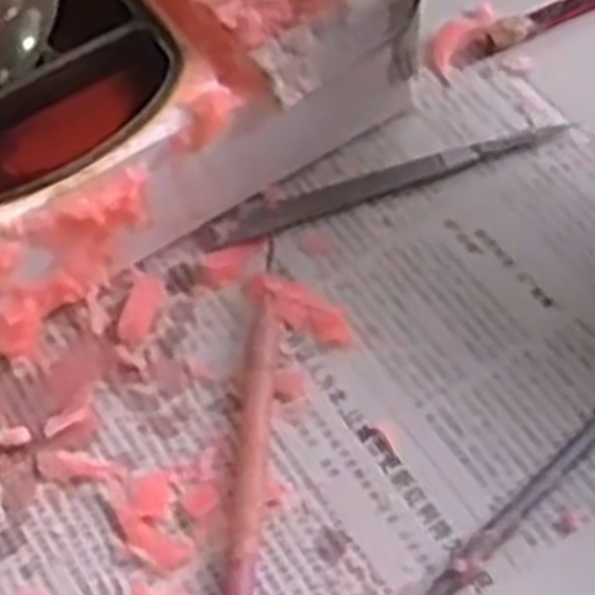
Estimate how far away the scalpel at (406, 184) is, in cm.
43.0
